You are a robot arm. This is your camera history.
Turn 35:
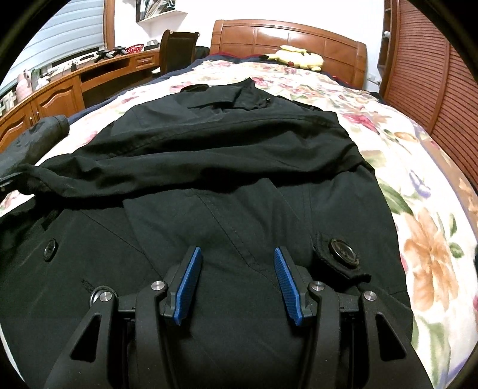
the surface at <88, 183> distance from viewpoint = 16.8cm
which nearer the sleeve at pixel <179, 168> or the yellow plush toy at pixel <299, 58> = the sleeve
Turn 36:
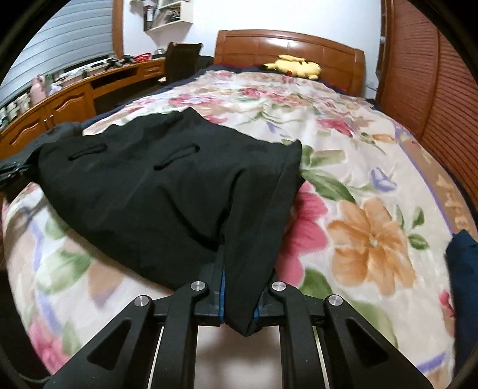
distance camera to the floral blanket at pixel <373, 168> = 31.8cm
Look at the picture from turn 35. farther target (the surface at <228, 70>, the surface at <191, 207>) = the surface at <228, 70>
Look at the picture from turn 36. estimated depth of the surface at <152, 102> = 69.3cm
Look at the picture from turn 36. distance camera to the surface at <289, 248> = 18.0cm
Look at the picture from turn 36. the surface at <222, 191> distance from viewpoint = 15.3cm
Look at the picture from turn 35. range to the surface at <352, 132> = 35.3cm
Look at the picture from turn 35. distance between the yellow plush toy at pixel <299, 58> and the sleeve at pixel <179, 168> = 150.1cm
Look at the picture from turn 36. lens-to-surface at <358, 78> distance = 114.4cm
